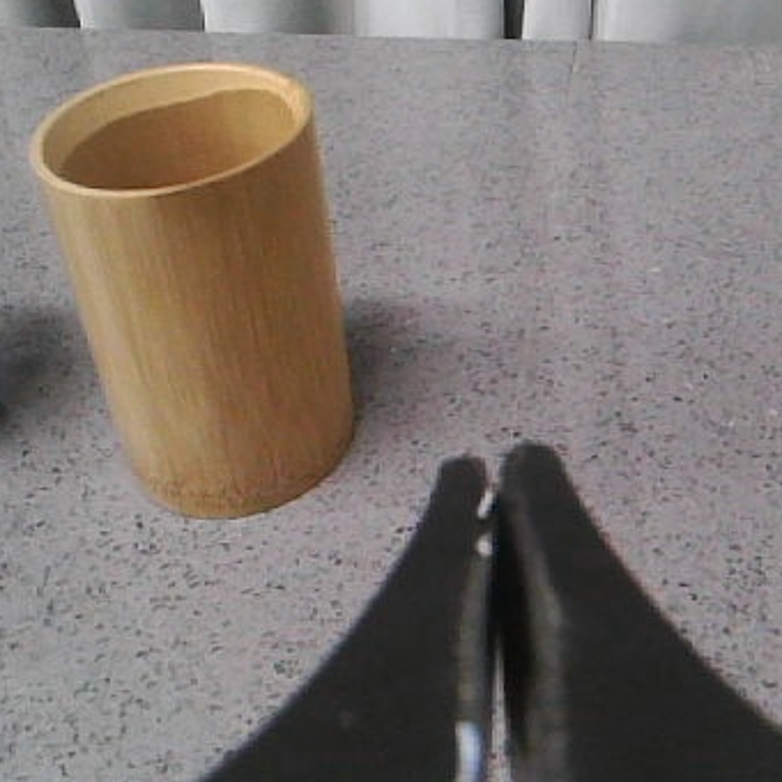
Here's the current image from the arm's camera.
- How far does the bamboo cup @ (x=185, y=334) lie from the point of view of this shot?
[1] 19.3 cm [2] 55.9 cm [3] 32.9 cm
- [3]
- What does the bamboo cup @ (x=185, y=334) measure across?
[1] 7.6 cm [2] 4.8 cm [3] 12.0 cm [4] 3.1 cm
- [1]
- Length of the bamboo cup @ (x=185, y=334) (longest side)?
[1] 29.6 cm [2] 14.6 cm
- [2]
